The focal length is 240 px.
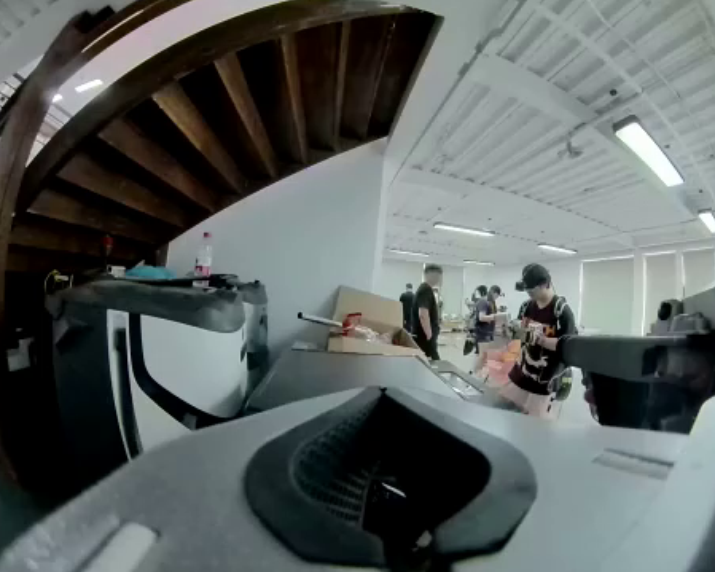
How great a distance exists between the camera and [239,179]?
1.675 meters

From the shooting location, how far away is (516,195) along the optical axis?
2837 millimetres

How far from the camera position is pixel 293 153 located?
5.590 feet

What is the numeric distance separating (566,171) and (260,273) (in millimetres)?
3386

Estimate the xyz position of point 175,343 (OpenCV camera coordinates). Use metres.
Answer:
(-0.530, 0.171, 0.617)

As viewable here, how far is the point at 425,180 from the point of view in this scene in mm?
2747

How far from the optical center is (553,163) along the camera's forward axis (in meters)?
1.925

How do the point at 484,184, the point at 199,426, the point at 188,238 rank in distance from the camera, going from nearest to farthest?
the point at 199,426 → the point at 188,238 → the point at 484,184

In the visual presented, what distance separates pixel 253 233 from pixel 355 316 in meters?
1.126

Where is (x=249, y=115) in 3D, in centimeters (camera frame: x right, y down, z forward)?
(-61.3, -91.8, 109.1)

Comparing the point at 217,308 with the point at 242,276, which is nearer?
the point at 217,308

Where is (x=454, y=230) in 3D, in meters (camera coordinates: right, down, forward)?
(1.754, -1.009, 4.054)

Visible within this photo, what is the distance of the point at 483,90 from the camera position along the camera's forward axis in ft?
4.337

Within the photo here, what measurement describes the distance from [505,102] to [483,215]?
8.767 feet

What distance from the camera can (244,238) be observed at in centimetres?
187.9

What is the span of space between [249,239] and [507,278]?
514.5cm

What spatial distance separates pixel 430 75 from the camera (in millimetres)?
1077

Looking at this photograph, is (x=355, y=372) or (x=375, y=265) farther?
(x=375, y=265)

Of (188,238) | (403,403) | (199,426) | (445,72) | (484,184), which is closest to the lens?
(403,403)

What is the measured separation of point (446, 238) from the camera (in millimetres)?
4623

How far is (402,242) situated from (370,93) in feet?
11.524

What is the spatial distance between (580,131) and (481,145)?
1.006 m

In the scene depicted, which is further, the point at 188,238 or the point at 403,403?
the point at 188,238
